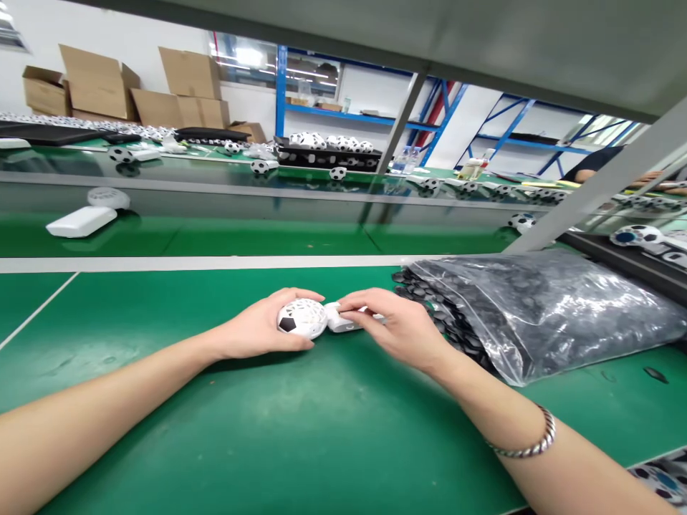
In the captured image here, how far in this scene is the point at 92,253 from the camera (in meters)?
0.345

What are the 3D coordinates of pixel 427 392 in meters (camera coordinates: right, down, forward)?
(0.090, 0.196, 0.254)

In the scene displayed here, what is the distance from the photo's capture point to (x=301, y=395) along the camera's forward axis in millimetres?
220

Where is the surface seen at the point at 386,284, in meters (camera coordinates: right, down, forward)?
(0.074, 0.061, 0.397)

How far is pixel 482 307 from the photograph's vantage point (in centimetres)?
36.1

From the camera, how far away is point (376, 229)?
3566 mm

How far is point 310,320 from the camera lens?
0.241 m

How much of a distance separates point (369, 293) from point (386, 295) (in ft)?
0.057

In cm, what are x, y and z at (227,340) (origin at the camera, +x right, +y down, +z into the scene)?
(-10.8, 10.3, 20.0)

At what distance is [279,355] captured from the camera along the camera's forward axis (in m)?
0.253

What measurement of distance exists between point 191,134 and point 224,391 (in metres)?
2.465

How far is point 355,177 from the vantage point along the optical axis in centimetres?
114.7

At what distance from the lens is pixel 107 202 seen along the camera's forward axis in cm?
39.8

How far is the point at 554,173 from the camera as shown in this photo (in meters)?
4.340
